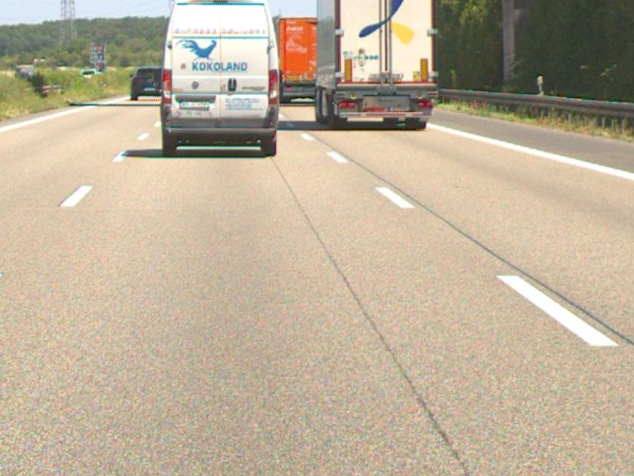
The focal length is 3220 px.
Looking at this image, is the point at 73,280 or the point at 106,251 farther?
the point at 106,251

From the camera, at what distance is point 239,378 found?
51.5 ft

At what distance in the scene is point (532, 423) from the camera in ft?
45.5

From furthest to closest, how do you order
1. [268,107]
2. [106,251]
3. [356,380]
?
[268,107], [106,251], [356,380]

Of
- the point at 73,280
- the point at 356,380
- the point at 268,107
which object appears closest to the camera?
the point at 356,380

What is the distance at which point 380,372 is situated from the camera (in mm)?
16006

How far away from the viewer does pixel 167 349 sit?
17252 millimetres

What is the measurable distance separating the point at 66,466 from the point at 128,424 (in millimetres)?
1271

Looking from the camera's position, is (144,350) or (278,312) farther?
(278,312)

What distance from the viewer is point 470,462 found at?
12505mm

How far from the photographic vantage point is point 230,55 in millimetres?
54037

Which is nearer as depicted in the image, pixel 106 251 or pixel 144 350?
pixel 144 350

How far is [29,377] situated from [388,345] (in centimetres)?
269

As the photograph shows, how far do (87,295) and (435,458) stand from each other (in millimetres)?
8910

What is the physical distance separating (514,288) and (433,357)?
5.22m

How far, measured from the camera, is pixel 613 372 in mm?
16293

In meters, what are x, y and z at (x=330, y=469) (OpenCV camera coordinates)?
(0.05, 0.86, 12.12)

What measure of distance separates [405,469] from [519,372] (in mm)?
3749

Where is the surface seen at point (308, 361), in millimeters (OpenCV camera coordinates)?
(-45, 632, 16618)

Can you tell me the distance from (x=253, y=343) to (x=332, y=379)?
2393mm

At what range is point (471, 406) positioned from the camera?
14634 mm

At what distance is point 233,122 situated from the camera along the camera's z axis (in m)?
54.0

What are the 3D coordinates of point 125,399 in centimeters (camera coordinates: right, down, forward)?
(-87, 73, 1471)
